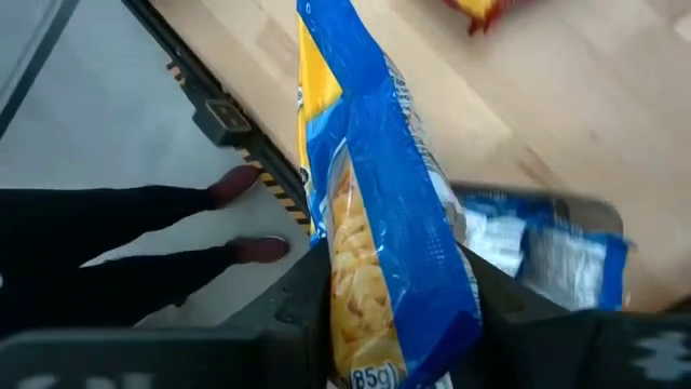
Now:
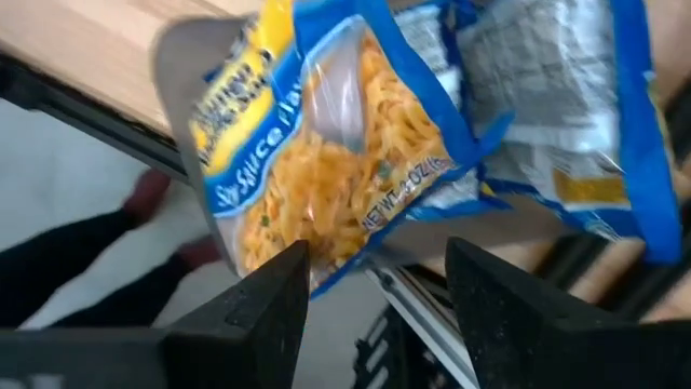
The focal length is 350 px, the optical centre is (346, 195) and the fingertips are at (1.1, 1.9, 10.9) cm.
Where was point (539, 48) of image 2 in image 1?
[567, 267]
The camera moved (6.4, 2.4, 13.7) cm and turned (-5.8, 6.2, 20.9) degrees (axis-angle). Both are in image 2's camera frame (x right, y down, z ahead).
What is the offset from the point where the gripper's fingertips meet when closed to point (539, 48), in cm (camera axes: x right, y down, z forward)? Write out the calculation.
In image 1: (567, 267)
Lens distortion: small
Corrected for the turn = (567, 267) rotated by (5.8, -6.2, -20.9) degrees = (521, 157)
Shift in y = 157 - 48 = 109 px
Pixels from centre = 157 - 195 = -38 px
Depth = (focal length * move down - pixels from centre * move ahead) / shift = (350 * 2.4 - (-38) * 13.7) / 109 = (840 - (-520.6)) / 109 = 1360.6 / 109 = 12.5 cm
Right of the camera = (x - centre x) * depth / focal length = (539 - 346) * 12.5 / 350 = 6.9 cm
Down from the camera = (y - centre y) * depth / focal length = (48 - 195) * 12.5 / 350 = -5.2 cm
From the fingertips = (right, down, depth) - fingertips = (6.9, -5.2, 12.5) - (1.1, 1.9, 10.9) = (5.8, -7.1, 1.6) cm
Between the fingers? no
